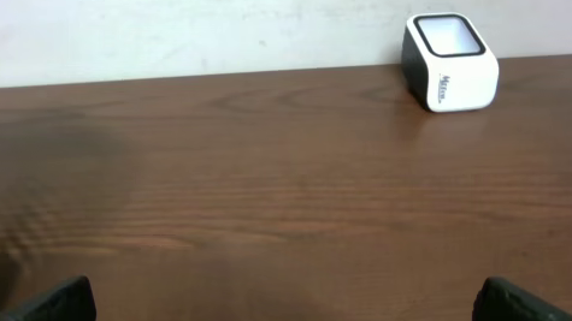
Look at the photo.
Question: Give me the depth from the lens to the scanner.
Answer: Approximately 17.7 inches

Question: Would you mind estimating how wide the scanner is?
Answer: Approximately 4.6 inches

